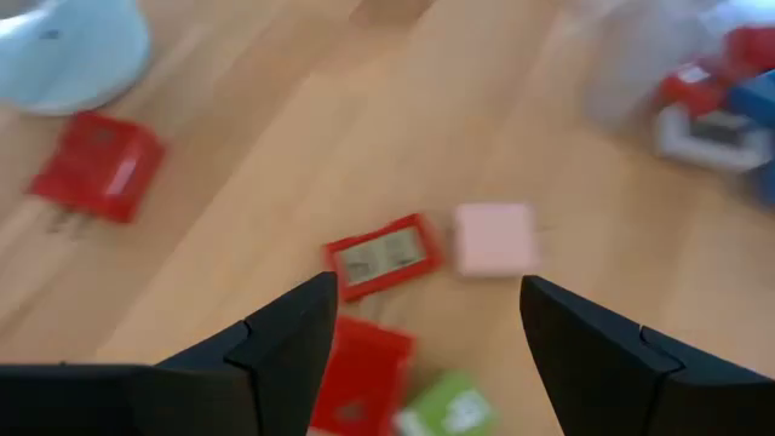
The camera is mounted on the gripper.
[INFO] end effector to the pink block @ [495, 237] axial: 111 millimetres
[INFO] remaining stroke from fingertips to the flat red block @ [384, 256]: 112 millimetres
[INFO] the green block @ [446, 406] forward distance from tips along the approach axis: 50 millimetres
